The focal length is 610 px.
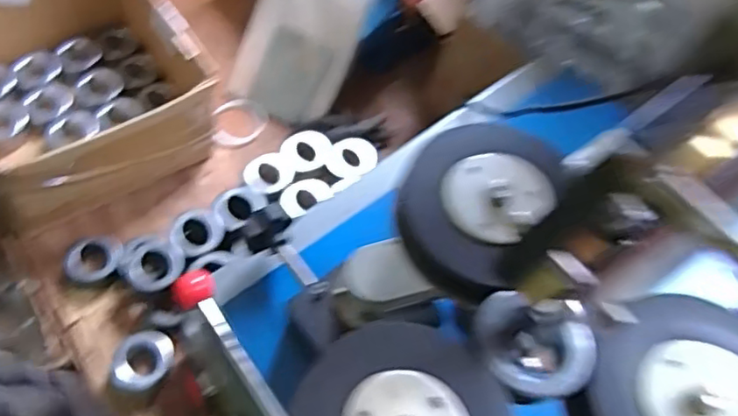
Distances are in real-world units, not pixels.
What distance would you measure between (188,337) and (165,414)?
3.75 inches

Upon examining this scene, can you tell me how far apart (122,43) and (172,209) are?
1.045ft

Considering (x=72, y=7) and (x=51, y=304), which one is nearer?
(x=51, y=304)

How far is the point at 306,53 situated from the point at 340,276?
519 mm

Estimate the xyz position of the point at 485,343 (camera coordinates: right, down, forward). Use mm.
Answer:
(72, 86, 419)

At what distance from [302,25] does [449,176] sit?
0.588 m

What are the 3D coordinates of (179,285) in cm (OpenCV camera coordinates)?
(-16.0, 6.5, 50.2)

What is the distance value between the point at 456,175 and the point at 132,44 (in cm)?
72.0

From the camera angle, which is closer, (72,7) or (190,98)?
(190,98)

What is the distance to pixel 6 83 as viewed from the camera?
33.91 inches

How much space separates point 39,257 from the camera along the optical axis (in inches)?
31.22

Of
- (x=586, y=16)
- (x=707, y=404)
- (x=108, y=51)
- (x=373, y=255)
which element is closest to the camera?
(x=707, y=404)

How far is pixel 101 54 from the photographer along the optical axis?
92.8cm

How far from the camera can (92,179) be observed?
29.53 inches

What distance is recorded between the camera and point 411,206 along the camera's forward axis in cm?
46.7

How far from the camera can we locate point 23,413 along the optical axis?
1.177 ft

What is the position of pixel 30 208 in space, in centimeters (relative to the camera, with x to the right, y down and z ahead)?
(-43.4, 0.2, 73.0)

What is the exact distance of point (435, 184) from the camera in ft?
1.533

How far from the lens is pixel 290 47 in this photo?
97.5cm

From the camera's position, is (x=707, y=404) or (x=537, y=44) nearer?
(x=707, y=404)

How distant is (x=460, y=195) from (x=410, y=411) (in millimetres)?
154

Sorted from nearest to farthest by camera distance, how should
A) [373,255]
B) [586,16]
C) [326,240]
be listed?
[373,255]
[326,240]
[586,16]

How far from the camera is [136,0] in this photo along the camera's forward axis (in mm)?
876
